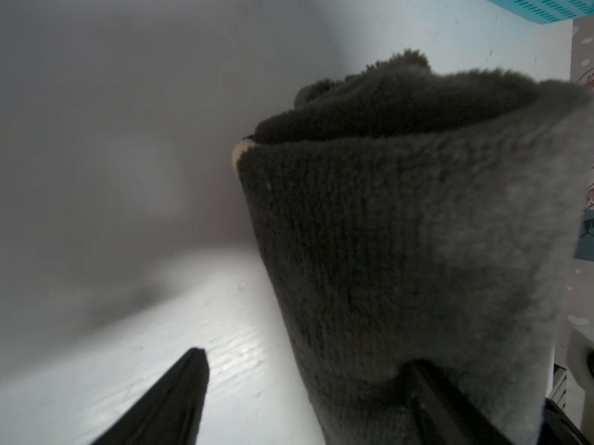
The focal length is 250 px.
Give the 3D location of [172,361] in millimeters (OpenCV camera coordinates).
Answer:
(-59, 62, 122)

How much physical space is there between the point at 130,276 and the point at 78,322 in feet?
0.08

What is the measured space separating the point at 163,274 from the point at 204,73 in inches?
3.45

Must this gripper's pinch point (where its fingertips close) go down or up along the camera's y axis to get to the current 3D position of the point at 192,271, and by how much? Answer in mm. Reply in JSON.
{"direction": "up", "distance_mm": 27}

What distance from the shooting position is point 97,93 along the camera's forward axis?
0.10 meters

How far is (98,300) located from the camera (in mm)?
106

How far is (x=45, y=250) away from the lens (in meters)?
0.10

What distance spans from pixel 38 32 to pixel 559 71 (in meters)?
0.55

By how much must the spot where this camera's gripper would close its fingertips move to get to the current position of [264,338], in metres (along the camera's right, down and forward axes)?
(-0.023, 0.013, 0.048)

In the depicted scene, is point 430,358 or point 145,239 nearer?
point 430,358

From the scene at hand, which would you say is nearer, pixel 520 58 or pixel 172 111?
pixel 172 111

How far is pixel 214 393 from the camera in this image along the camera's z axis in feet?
0.44

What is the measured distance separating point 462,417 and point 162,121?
14.0 cm

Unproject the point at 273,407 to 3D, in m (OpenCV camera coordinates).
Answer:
(-0.014, 0.104, 0.151)

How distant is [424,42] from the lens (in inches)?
7.37

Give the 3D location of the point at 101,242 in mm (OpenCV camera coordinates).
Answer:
(-79, 7, 104)

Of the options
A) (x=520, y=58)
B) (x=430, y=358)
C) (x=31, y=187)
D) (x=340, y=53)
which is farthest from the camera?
(x=520, y=58)

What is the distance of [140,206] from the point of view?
0.11 m

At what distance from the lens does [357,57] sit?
0.512ft

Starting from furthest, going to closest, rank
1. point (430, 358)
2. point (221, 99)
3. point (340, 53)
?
point (340, 53) → point (221, 99) → point (430, 358)

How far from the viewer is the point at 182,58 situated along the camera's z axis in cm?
11.0

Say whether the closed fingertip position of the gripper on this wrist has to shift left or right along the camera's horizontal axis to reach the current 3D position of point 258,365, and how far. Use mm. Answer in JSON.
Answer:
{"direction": "left", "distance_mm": 26}

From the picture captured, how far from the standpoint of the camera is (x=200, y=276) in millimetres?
124

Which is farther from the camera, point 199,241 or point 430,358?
point 199,241

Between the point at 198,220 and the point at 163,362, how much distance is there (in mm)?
64

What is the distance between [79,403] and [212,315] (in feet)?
0.19

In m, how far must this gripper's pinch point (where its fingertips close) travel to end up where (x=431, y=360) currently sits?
0.04
